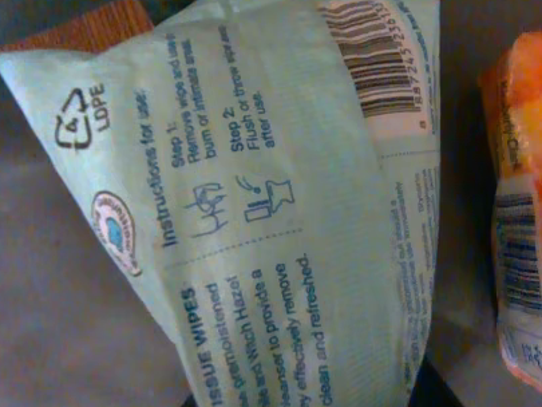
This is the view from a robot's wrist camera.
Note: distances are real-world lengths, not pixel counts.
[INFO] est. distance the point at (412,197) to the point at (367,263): 0.013m
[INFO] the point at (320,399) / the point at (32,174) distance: 0.083m
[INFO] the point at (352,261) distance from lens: 0.067m
